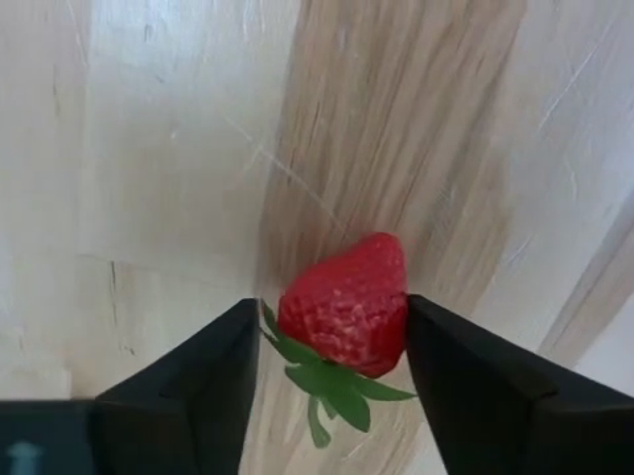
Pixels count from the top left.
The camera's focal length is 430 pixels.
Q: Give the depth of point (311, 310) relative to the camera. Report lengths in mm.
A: 97 millimetres
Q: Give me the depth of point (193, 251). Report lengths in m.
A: 0.110 metres
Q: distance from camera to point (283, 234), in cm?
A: 10.9 centimetres
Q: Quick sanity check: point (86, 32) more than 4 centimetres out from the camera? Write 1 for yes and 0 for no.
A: 1
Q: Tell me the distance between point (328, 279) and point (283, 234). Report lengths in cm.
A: 1.8 centimetres
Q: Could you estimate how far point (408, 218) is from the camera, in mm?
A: 109 millimetres
